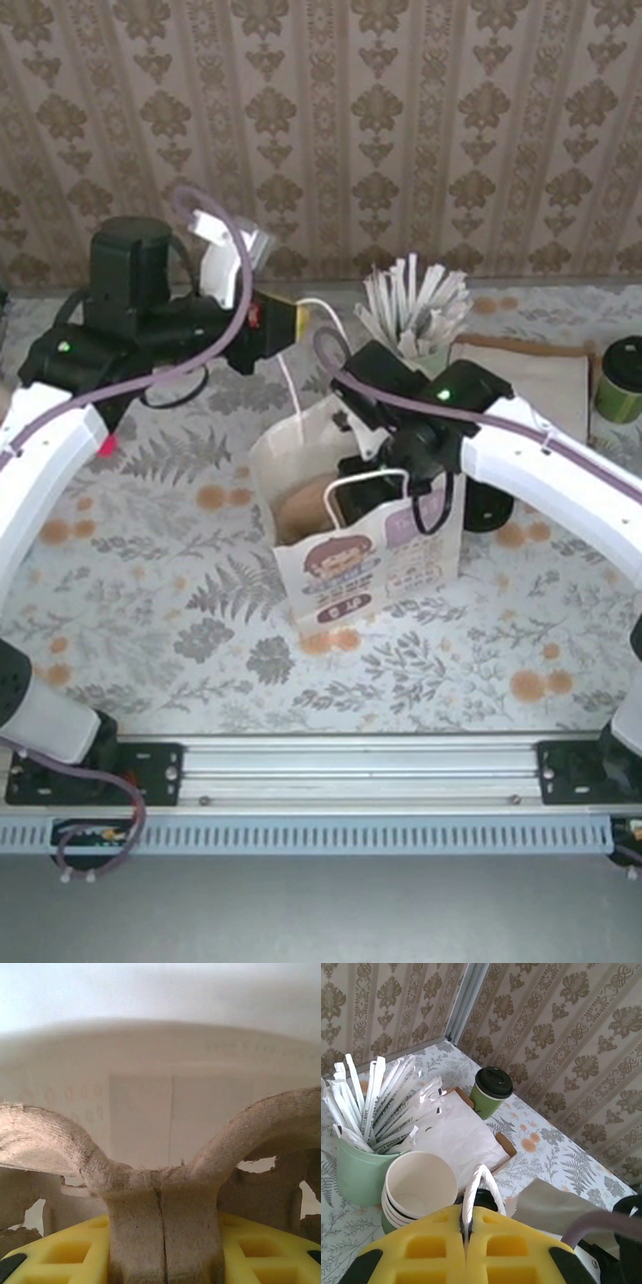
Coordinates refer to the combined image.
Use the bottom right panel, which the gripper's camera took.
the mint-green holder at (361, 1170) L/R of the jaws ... Left.
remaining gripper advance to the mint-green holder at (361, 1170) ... 8 inches.
